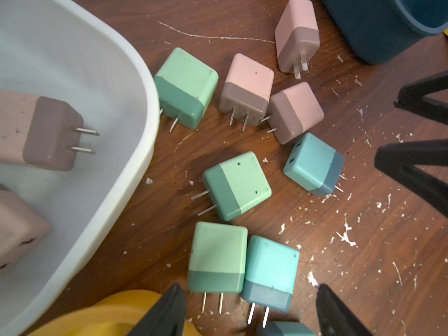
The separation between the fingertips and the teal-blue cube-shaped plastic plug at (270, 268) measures 6.2 cm.
